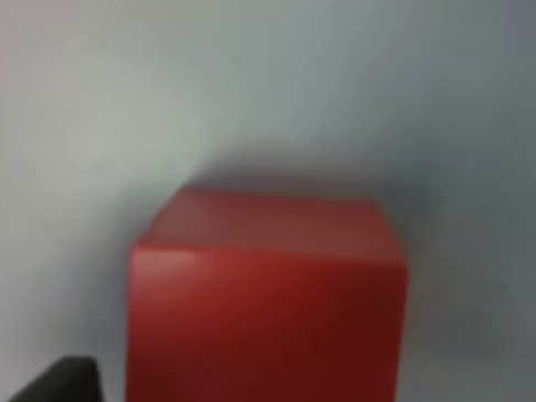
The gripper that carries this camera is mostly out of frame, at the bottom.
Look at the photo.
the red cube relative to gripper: 1 cm left, 3 cm up, 1 cm back
